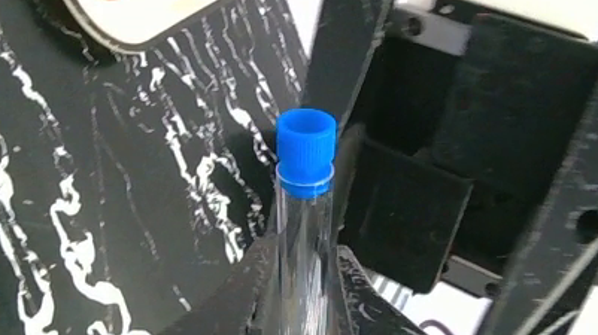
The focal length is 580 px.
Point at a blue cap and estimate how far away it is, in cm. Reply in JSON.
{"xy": [306, 142], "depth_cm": 11.9}
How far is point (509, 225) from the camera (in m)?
0.197
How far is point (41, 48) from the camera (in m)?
0.340
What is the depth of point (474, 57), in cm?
16.9
